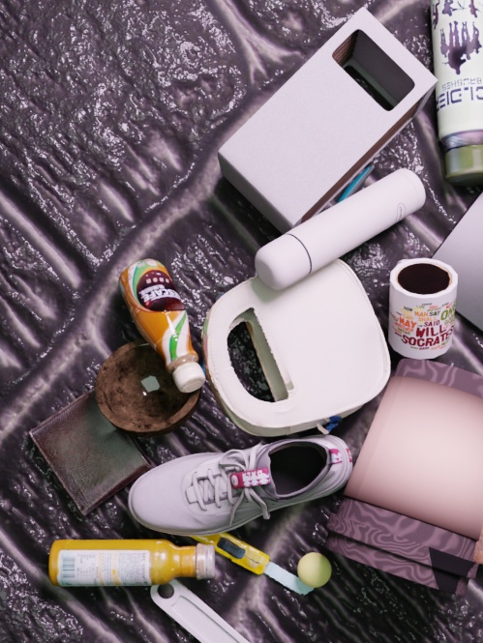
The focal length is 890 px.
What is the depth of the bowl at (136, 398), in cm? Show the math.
Edges: (105, 360), (178, 426)
True size across the view: about 11.4 cm
Apparent size = sqrt((178 - 105)^2 + (426 - 360)^2) = 98 px
Distance = focal length * true size / apparent size = 890 * 11.4 / 98 = 103.5 cm
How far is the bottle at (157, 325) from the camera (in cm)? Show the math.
Edges: (135, 262), (195, 392)
True size across the view: about 16.2 cm
Apparent size = sqrt((195 - 135)^2 + (392 - 262)^2) = 143 px
Distance = focal length * true size / apparent size = 890 * 16.2 / 143 = 100.8 cm
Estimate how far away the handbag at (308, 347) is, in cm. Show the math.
Edges: (206, 370), (383, 333)
True size across the view: about 20.7 cm
Apparent size = sqrt((383 - 206)^2 + (370 - 333)^2) = 181 px
Distance = focal length * true size / apparent size = 890 * 20.7 / 181 = 101.8 cm
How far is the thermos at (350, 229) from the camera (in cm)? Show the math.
Edges: (257, 277), (422, 181)
True size across the view: about 21.3 cm
Apparent size = sqrt((422 - 257)^2 + (277 - 181)^2) = 191 px
Distance = focal length * true size / apparent size = 890 * 21.3 / 191 = 99.3 cm
